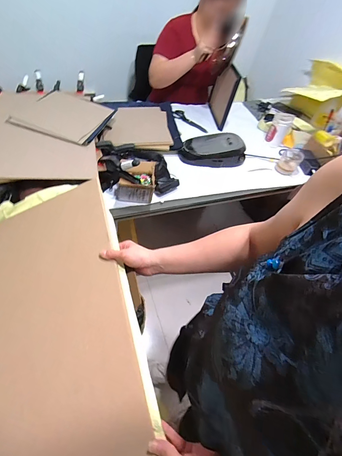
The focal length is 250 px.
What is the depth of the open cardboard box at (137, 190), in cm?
97.0
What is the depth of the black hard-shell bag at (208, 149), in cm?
117.0
